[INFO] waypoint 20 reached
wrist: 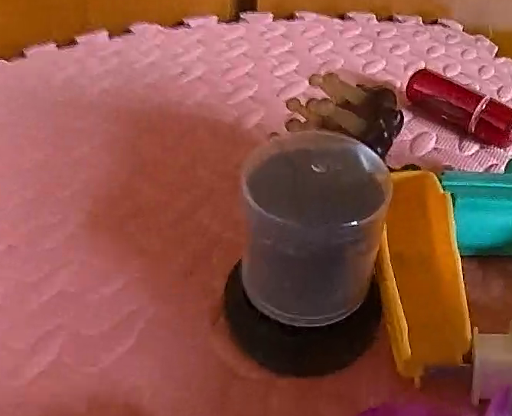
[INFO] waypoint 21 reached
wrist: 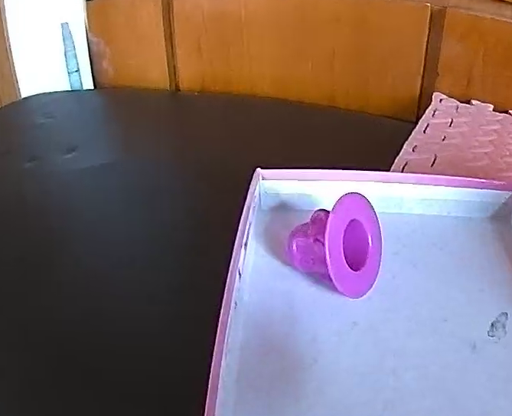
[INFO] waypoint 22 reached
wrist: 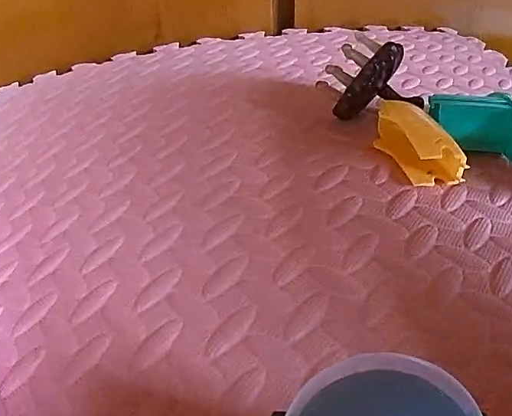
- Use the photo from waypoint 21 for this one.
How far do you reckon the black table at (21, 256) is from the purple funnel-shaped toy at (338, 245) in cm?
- 30 centimetres.
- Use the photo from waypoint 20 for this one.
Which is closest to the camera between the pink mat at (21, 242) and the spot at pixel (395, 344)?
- The spot at pixel (395, 344).
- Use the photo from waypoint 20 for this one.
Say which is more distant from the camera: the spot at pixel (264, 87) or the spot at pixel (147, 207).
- The spot at pixel (264, 87).
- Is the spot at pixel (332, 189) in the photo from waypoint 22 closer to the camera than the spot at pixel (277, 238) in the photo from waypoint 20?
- No.
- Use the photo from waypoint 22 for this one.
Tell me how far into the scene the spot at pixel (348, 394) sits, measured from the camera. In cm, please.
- 9 centimetres.
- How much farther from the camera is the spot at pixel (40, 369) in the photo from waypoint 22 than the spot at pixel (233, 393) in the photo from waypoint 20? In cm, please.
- 3 centimetres.
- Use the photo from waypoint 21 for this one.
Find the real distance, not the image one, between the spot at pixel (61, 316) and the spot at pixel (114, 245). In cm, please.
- 8 centimetres.
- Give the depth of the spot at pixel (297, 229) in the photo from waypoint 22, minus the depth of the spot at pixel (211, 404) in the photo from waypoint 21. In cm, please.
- 6 centimetres.
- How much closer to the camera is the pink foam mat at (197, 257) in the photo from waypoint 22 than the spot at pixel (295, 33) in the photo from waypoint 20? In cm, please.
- 13 centimetres.
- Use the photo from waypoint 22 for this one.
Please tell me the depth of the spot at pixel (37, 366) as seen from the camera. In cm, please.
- 18 centimetres.
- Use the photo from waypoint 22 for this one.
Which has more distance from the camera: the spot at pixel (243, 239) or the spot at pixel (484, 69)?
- The spot at pixel (484, 69).
